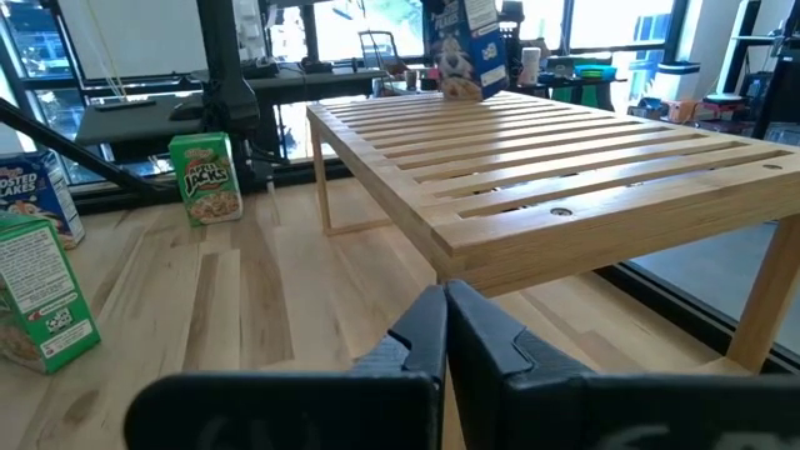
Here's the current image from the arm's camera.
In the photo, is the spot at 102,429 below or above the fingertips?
below
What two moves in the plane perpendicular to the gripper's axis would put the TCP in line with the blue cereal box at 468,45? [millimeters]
54 mm right, 84 mm up
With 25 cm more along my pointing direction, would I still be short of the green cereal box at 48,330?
no
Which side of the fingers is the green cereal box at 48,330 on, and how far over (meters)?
0.298 m left
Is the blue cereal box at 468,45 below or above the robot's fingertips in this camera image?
above
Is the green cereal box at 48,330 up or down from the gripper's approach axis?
down
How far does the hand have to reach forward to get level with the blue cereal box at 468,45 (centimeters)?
38.4 cm
